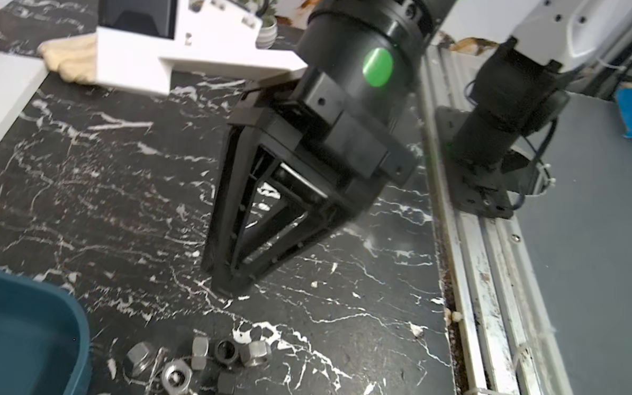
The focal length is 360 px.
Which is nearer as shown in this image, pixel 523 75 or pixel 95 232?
pixel 95 232

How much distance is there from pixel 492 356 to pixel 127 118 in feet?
1.557

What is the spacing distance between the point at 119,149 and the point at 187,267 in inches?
6.95

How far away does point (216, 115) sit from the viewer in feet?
1.565

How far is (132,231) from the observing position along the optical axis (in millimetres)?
333

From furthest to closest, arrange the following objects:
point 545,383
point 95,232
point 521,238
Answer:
point 521,238
point 545,383
point 95,232

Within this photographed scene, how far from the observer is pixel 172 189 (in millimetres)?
380

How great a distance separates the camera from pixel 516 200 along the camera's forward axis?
507mm

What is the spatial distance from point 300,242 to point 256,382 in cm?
15.0

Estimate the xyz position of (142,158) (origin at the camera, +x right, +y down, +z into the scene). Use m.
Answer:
(-0.208, -0.045, 0.397)

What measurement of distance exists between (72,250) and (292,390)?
9.39 inches

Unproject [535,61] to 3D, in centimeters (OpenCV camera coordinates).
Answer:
(22.3, -13.2, 44.3)

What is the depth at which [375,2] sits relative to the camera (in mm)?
187

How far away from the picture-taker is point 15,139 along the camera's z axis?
0.362 meters

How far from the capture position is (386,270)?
1.297 ft

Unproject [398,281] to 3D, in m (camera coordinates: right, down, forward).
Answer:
(0.081, 0.083, 0.390)

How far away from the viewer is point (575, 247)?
489 mm

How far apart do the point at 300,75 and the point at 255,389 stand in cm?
23.4

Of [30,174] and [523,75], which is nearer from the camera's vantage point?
[30,174]

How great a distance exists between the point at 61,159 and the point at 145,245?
0.502 ft

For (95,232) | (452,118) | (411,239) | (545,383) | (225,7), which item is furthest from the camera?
(452,118)

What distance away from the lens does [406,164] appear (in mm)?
193

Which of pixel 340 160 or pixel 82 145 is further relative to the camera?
pixel 82 145
